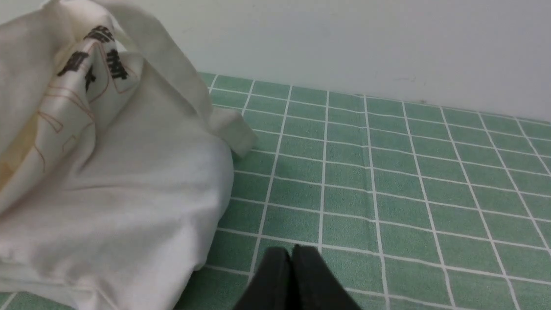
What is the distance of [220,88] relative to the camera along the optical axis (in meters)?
0.522

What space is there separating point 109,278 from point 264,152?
21.5cm

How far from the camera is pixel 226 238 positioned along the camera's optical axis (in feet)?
1.112

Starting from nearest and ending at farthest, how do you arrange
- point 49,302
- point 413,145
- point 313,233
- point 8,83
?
point 8,83 → point 49,302 → point 313,233 → point 413,145

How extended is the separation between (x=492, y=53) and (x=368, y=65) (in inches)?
5.49

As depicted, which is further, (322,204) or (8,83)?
(322,204)

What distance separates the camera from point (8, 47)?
8.33 inches

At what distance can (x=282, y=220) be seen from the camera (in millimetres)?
364

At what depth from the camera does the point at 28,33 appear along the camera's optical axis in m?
0.223

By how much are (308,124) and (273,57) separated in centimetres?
11.0

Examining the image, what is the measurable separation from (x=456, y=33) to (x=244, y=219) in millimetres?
334

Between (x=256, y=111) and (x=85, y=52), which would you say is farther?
(x=256, y=111)

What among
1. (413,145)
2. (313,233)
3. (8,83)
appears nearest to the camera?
(8,83)

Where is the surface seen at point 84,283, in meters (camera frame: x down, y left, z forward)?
(0.073, 0.108, 0.251)

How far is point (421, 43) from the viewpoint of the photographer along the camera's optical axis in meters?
0.521

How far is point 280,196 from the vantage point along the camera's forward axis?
0.388 meters

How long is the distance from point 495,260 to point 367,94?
0.267 m

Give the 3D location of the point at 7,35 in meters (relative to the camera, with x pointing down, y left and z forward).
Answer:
(-0.058, 0.130, 0.214)

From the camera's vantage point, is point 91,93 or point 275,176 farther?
point 275,176

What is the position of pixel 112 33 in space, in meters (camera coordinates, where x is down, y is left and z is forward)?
(-0.072, 0.096, 0.262)

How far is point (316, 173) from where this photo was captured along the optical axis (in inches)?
16.64

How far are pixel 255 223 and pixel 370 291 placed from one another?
10.1 cm

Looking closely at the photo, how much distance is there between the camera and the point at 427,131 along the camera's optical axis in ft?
1.704
